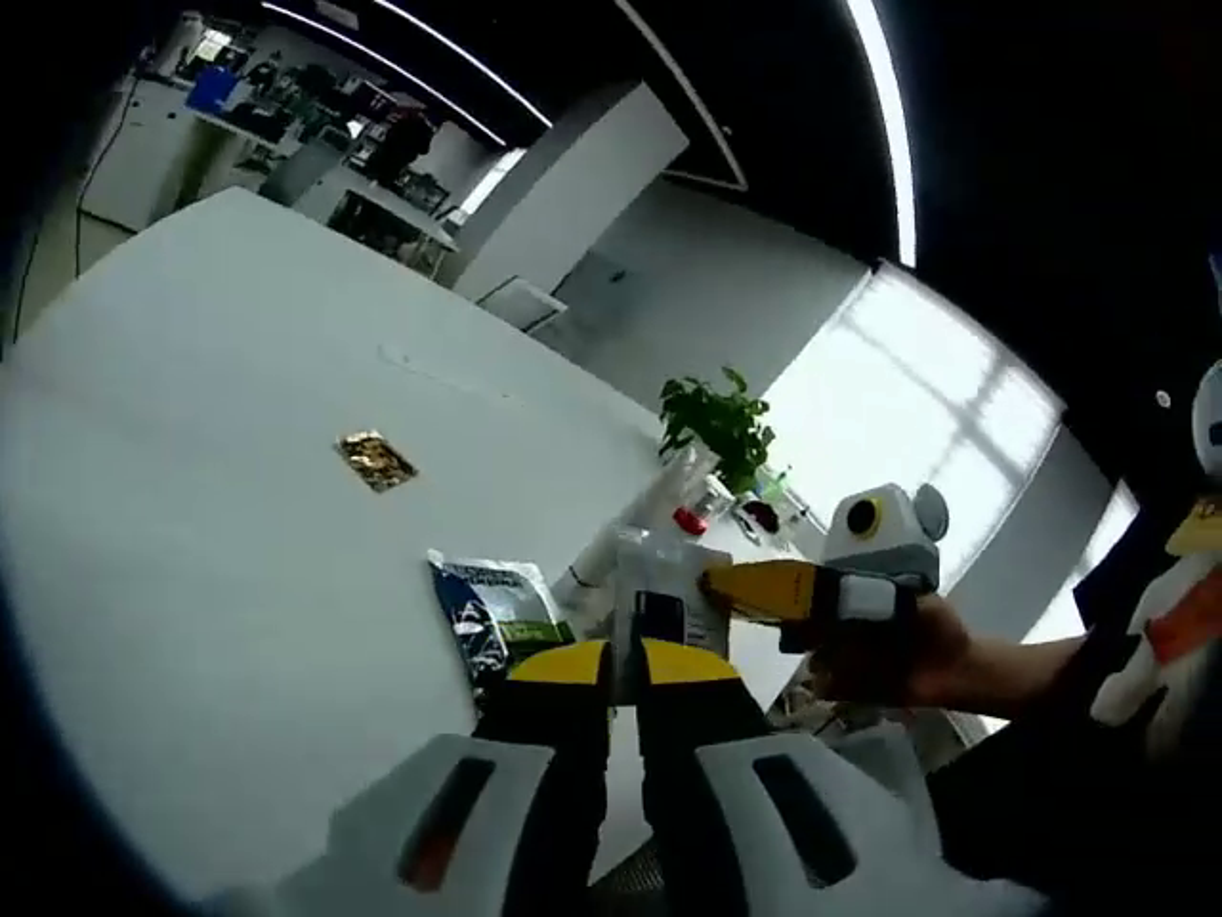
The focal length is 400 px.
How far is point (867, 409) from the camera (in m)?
2.269
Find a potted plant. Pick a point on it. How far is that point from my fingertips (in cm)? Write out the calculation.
Where the fingertips would meet: at (612, 613), depth ≈ 12.4 cm
Potted plant: at (707, 415), depth ≈ 108.5 cm
Forward = object depth - fingertip depth = 108.5 - 12.4 = 96.1 cm
Right of the fingertips ≈ 24.0 cm
Down from the fingertips ≈ -16.5 cm
Straight-line distance = √(forward² + right² + down²) = √(96.1² + 24.0² + (-16.5)²) = 100.4 cm
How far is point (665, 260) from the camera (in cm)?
323.2
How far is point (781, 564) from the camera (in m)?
0.158
